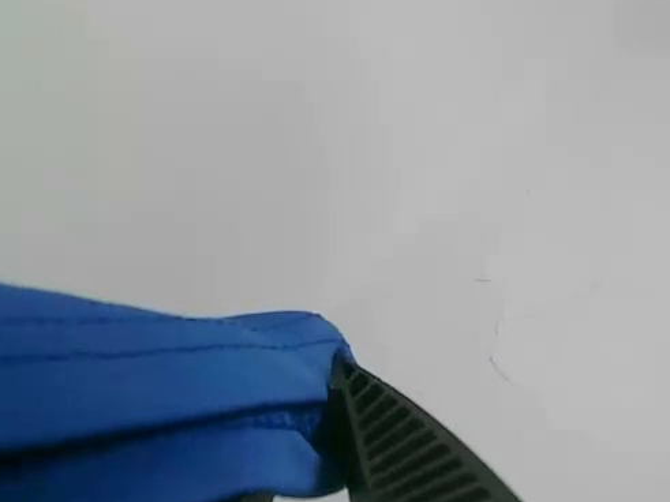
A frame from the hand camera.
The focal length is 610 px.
which nearer pixel [105, 26] or pixel [624, 330] - pixel [105, 26]
which nearer pixel [49, 115] or pixel [640, 63] - pixel [49, 115]
sensor-to-pixel [412, 158] distance - 0.620 m
measured depth of pixel [309, 150] - 0.595 m
pixel [44, 217] observed depth - 0.547 m
